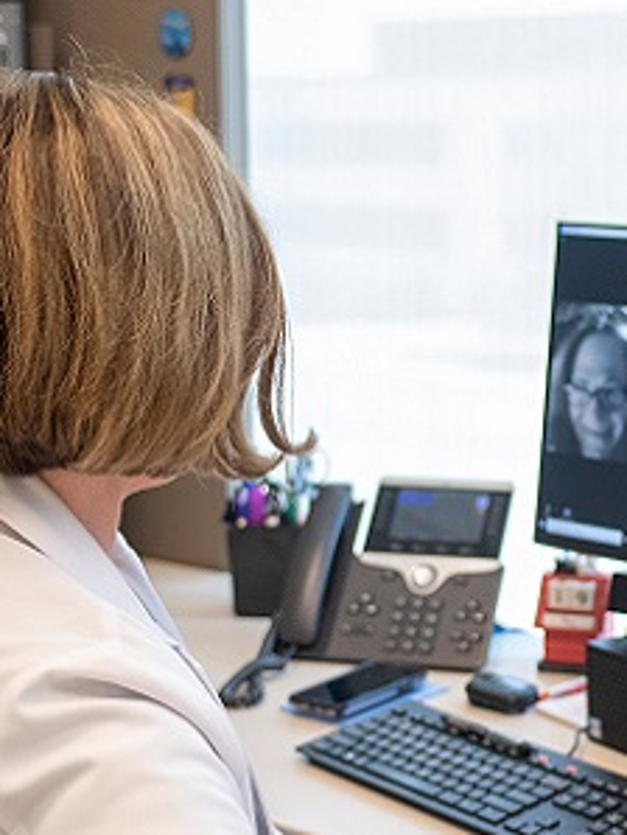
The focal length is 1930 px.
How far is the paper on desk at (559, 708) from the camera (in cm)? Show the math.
Edges: (536, 710), (587, 710)
True size across the line of sight ≈ 5.6 cm
Apparent size = 587 - 536 = 51 px
Distance = focal length * true size / apparent size = 1930 * 5.6 / 51 = 211.9 cm
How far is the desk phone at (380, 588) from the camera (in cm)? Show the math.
Edges: (285, 579), (502, 577)
True size across the line of sight ≈ 26.6 cm
Apparent size = sqrt((502 - 285)^2 + (579 - 577)^2) = 217 px
Distance = focal length * true size / apparent size = 1930 * 26.6 / 217 = 236.6 cm
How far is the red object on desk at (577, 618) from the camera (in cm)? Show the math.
Edges: (578, 569), (563, 672)
True size across the line of sight ≈ 12.2 cm
Apparent size = sqrt((578 - 563)^2 + (672 - 569)^2) = 104 px
Distance = focal length * true size / apparent size = 1930 * 12.2 / 104 = 226.4 cm
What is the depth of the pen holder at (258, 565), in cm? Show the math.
Edges: (263, 526), (263, 617)
True size across the line of sight ≈ 11.7 cm
Apparent size = 617 - 526 = 91 px
Distance = focal length * true size / apparent size = 1930 * 11.7 / 91 = 248.1 cm
